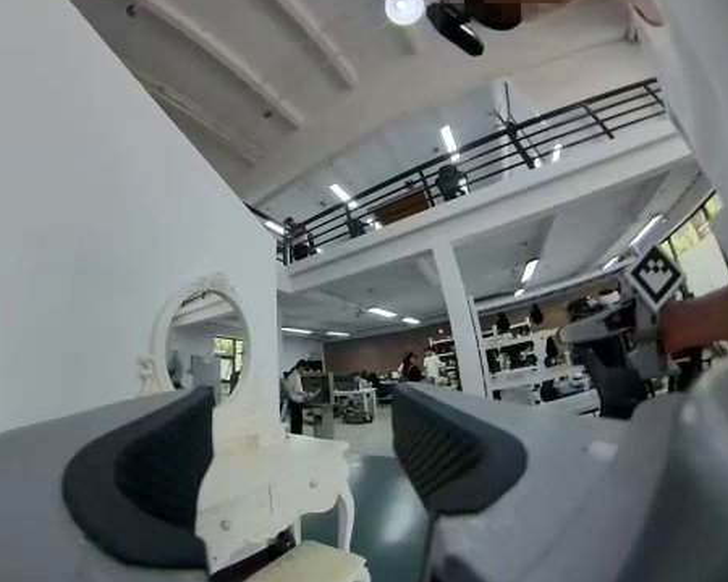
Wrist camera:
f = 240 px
Compute the depth of the table near <269, 484> in camera coordinates. Give it in m. A rough figure will do. Just the number.
0.7
Estimate, in the real 3D scene, the distance from the table near <269, 484> to the spot at pixel <128, 215>. Give it in m. A rough figure will do. Just the number.
1.2
Between the spot at pixel <416, 275> and the spot at pixel <380, 476>, which is nearer the lens?
spot at pixel <380, 476>
How far is the spot at pixel <128, 215> from me, looking through this camera, in m? A rough figure will do. Just the number.
0.7
I'd like to know which is nearer the camera: the spot at pixel <237, 249> or the spot at pixel <204, 222>.
spot at pixel <204, 222>
What distance is the spot at pixel <502, 282> from the camera at, in m? A rough figure will do. Just the number.
5.3
Give me the depth of the spot at pixel <528, 207>. Give it in m. A rough figure will do. Just the number.
2.5
